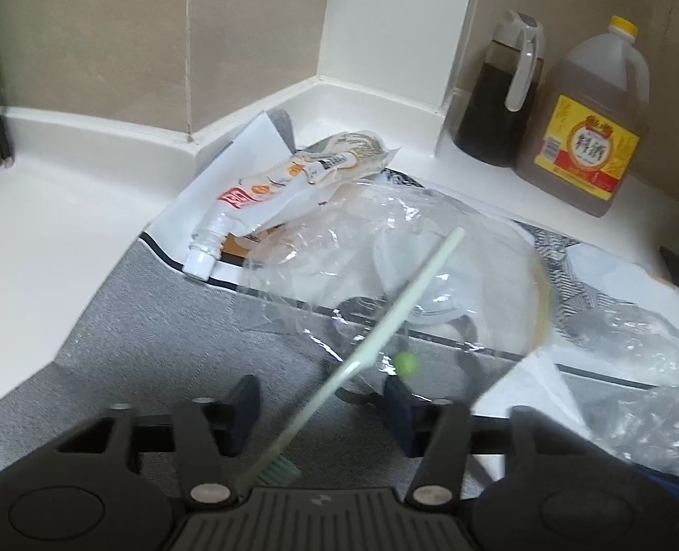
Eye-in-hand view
From the camera, how far is the spot at (347, 165)?
(A) 48.5cm
(B) 13.0cm
(C) 25.1cm
(D) 6.7cm
=> C
The spot at (87, 194) — depth?
(A) 53.4cm
(B) 27.4cm
(C) 14.0cm
(D) 7.2cm
=> B
Compare the depth of the spot at (390, 77) and the spot at (224, 241); which is closer to the camera?
(A) the spot at (224, 241)
(B) the spot at (390, 77)
=> A
In this picture, how far from the camera is the spot at (397, 168)?
(A) 19.8cm
(B) 37.6cm
=> B
Now find how far the spot at (243, 85) is from the spot at (347, 165).
(A) 12.0cm
(B) 4.9cm
(C) 7.6cm
=> A
